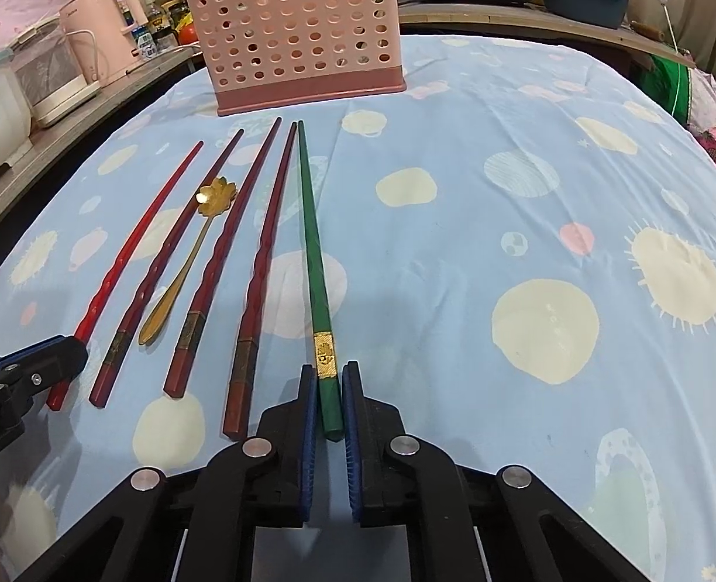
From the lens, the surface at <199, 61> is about 60.3 centimetres away.
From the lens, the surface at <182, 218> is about 20.4 centimetres away.
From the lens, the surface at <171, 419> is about 12.3 centimetres away.
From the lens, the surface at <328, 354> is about 12.9 centimetres away.
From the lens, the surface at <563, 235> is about 15.6 centimetres away.
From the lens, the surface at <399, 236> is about 16.9 centimetres away.
